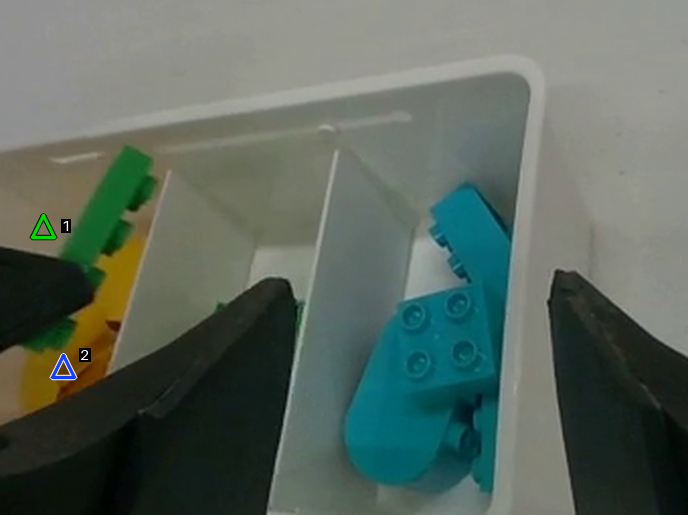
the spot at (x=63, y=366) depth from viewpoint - 37 centimetres
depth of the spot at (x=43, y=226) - 42 centimetres
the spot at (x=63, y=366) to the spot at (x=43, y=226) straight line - 9 centimetres
